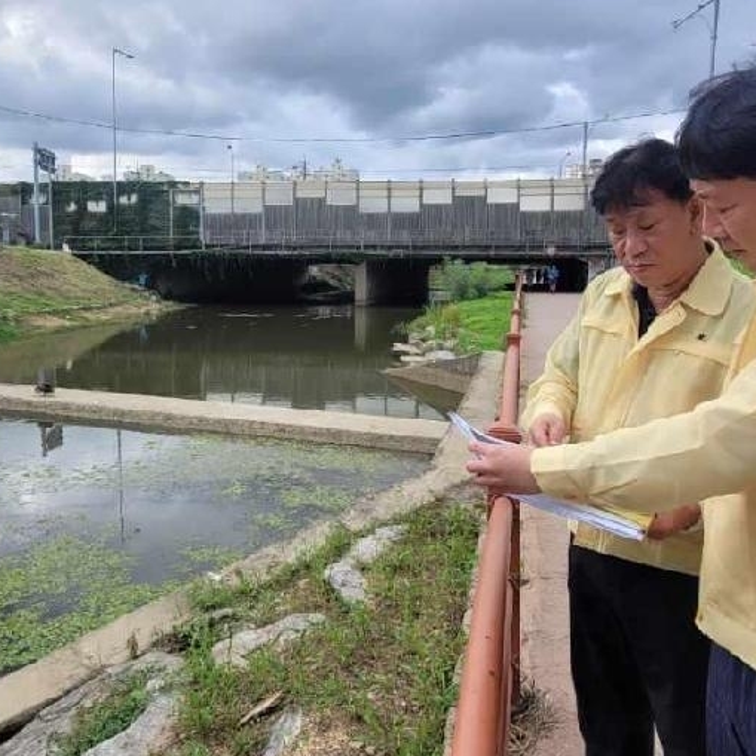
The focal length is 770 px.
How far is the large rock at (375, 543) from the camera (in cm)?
468.2
